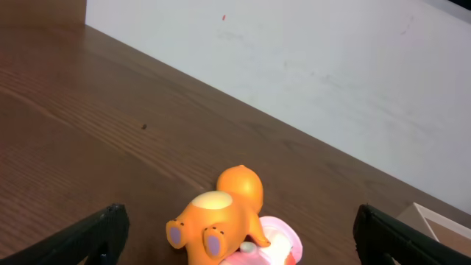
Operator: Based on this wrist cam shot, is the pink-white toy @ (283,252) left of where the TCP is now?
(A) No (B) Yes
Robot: (A) No
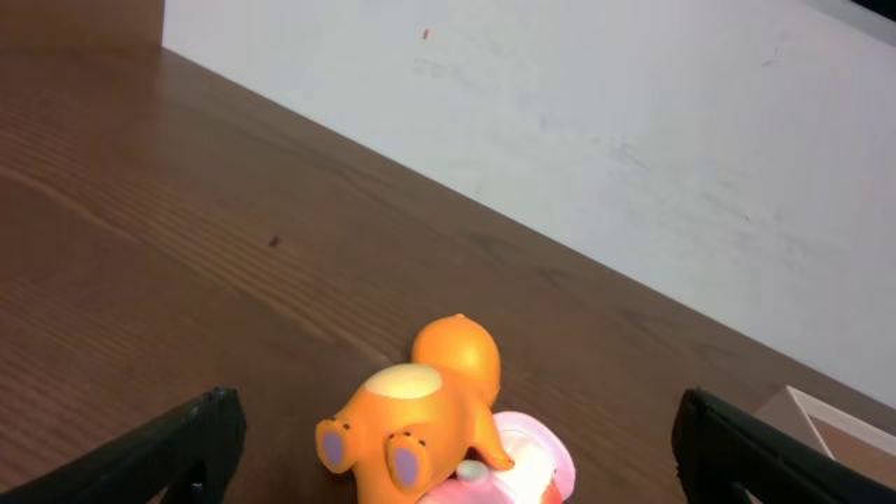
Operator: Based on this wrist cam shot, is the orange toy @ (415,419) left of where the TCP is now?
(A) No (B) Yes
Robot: (B) Yes
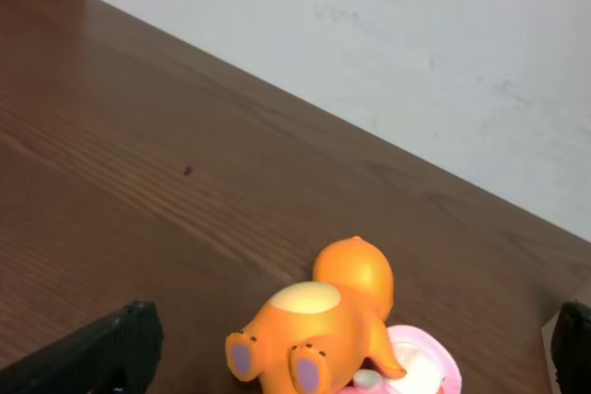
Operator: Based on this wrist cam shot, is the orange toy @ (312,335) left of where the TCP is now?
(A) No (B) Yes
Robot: (B) Yes
